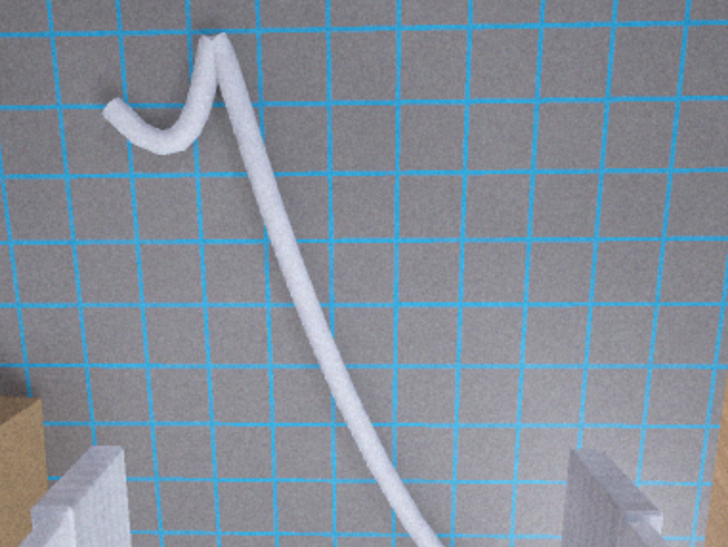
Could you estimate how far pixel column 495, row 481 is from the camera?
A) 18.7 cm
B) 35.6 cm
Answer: A
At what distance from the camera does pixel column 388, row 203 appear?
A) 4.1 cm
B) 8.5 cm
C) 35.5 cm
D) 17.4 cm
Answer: D
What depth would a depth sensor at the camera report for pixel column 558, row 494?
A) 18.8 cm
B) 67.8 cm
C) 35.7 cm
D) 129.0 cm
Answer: A
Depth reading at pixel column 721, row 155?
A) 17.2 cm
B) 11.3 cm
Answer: A
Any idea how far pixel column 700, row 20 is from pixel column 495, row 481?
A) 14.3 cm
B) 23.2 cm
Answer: A
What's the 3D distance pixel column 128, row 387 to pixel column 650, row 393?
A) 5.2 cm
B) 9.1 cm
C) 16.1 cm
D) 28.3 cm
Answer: C
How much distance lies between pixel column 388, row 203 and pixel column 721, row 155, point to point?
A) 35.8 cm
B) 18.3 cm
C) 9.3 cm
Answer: C
